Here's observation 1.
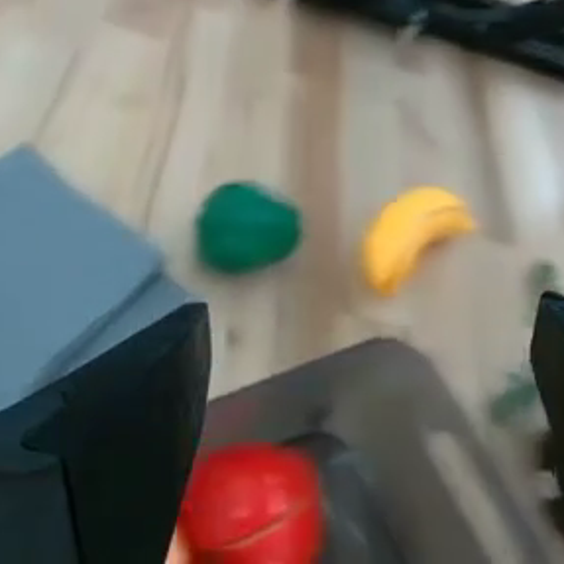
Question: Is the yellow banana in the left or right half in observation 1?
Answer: Right

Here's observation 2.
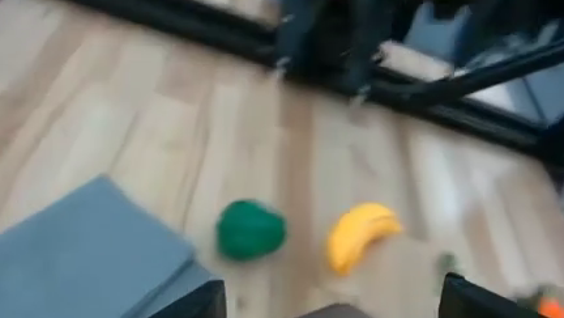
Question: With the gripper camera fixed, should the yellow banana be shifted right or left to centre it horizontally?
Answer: Left

